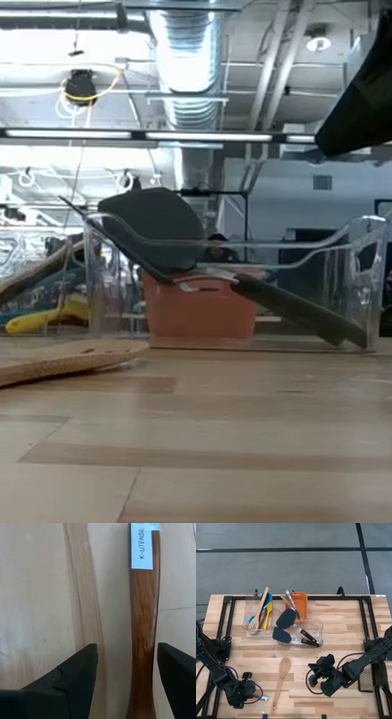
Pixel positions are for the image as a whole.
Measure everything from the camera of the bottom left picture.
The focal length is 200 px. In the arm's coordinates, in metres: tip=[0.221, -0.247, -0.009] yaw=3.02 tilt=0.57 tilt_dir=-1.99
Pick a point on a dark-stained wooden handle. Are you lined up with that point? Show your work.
Dark-stained wooden handle: at (143, 617)
Where the gripper would land: (128, 652)
Offset right in the image ≈ 0.007 m
Offset up in the image ≈ 0.019 m
Image right, in the arm's axes = (cos(yaw), sin(yaw)) = (cos(3.02), sin(3.02)) = (-0.993, 0.121)
Image up, in the arm's axes = (-sin(yaw), cos(yaw)) = (-0.121, -0.993)
Move = offset right * image right + offset up * image up = 0.007 * (-0.993, 0.121) + 0.019 * (-0.121, -0.993) = (-0.009, -0.018) m
Target = tip + move = (0.221, -0.247) + (-0.009, -0.018) = (0.212, -0.265) m
Length of the move = sqrt((-0.009)^2 + (-0.018)^2) = 0.02012 m
Lined up (within 0.02 m)? 0.02012 >= 0.02, so no
